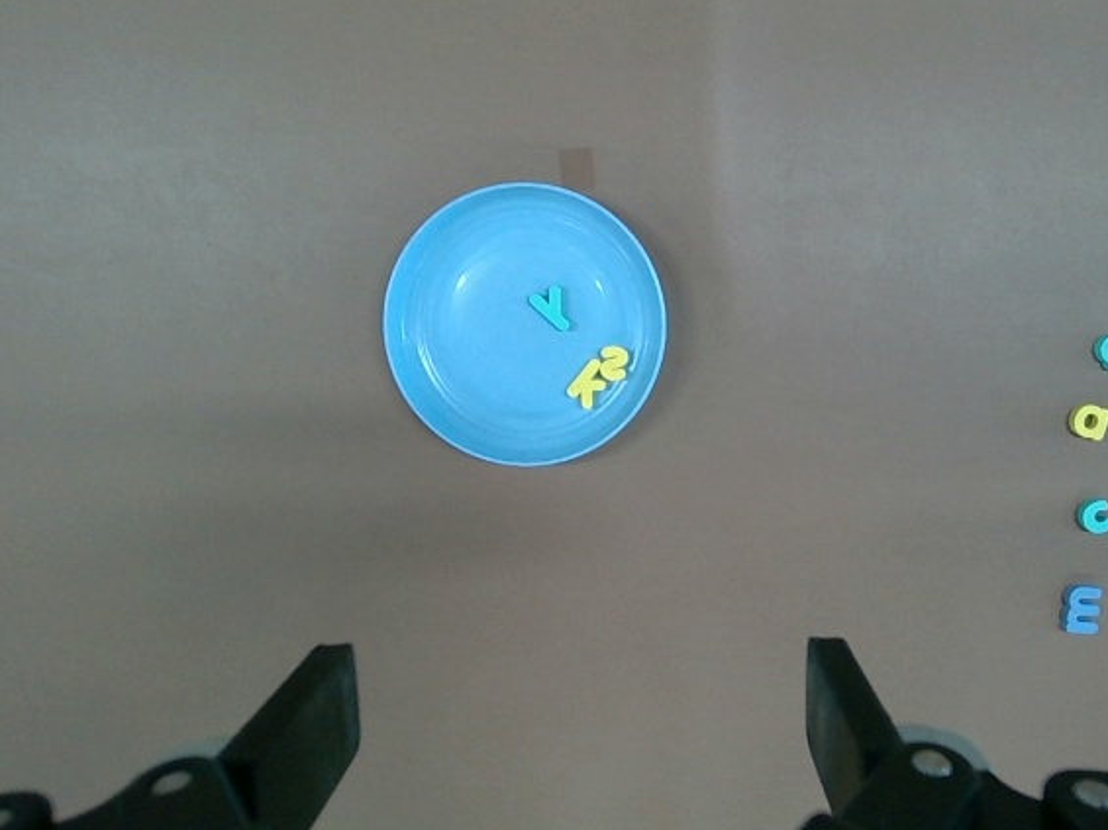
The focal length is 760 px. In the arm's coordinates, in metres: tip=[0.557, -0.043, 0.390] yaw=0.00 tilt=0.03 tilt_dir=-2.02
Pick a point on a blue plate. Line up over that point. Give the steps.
Blue plate: at (442, 379)
Going straight down, the gripper lands at: (626, 395)
Gap right in the picture ≈ -0.133 m
Gap up in the picture ≈ 0.013 m
Picture right, in the arm's axes = (cos(yaw), sin(yaw)) = (cos(0.00), sin(0.00)) = (1.000, 0.000)
Picture up, in the arm's axes = (-sin(yaw), cos(yaw)) = (0.000, 1.000)
Move = gap right × picture right + gap up × picture up = -0.133 × (1.000, 0.000) + 0.013 × (0.000, 1.000) = (-0.133, 0.013) m
Target = tip + move = (0.557, -0.043) + (-0.133, 0.013) = (0.424, -0.030) m
Distance to move = √((-0.133)² + 0.013²) = 0.134 m
Lined up already (within 0.02 m)? 0.134 ≥ 0.02, so no
